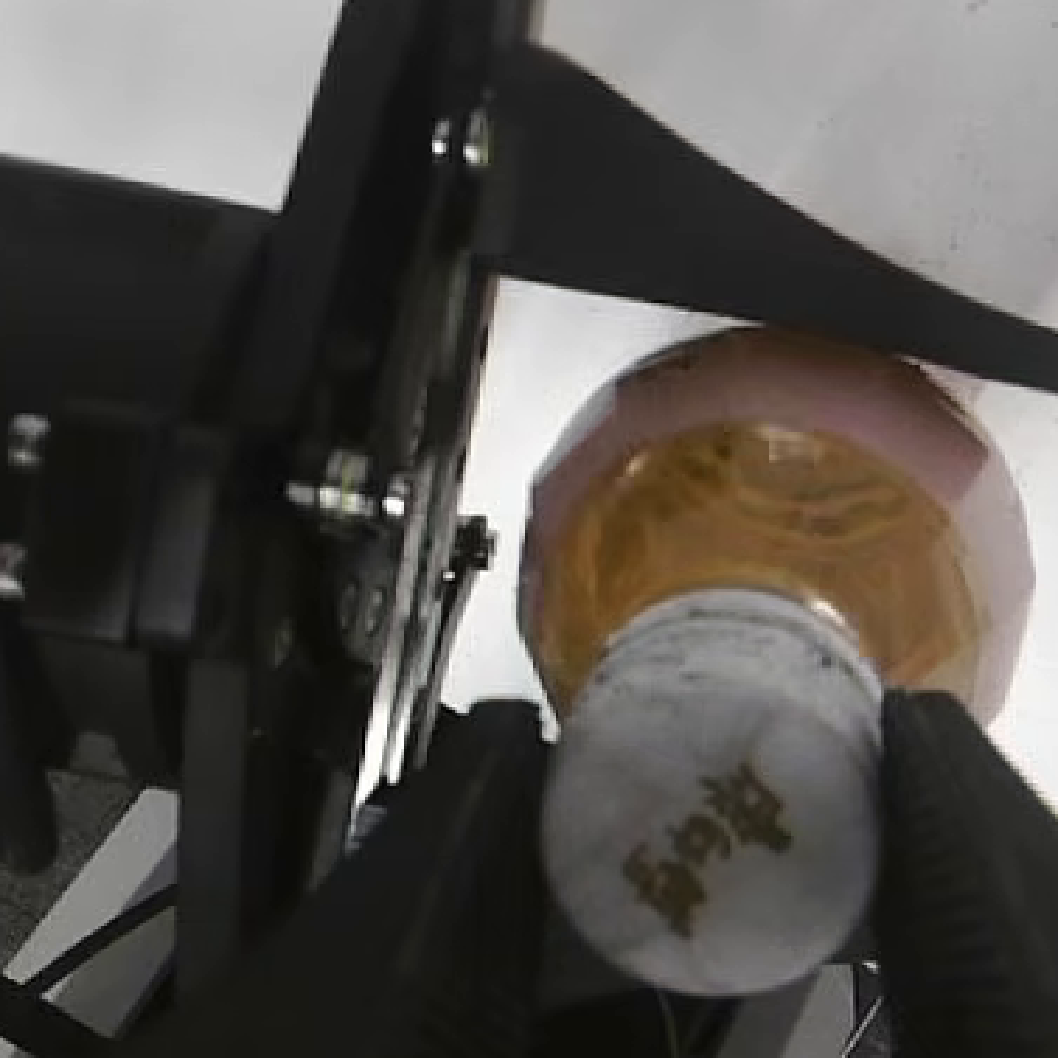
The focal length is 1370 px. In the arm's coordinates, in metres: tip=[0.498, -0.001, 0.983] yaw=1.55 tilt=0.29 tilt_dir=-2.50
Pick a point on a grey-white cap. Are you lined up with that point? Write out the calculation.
Grey-white cap: pixel (708, 795)
Where the gripper would land: (717, 805)
Gap right in the image ≈ 0.001 m
Gap up in the image ≈ 0.005 m
Image right, in the arm's axes = (cos(yaw), sin(yaw)) = (cos(1.55), sin(1.55)) = (0.021, 1.000)
Image up, in the arm's axes = (-sin(yaw), cos(yaw)) = (-1.000, 0.021)
Move = gap right × image right + gap up × image up = 0.001 × (0.021, 1.000) + 0.005 × (-1.000, 0.021) = (-0.005, 0.001) m
Goal = tip + move = (0.498, -0.001) + (-0.005, 0.001) = (0.493, 0.000) m
Length of the move = √((-0.005)² + 0.001²) = 0.005 m
Lined up (within 0.02 m)? 0.005 < 0.02, so yes
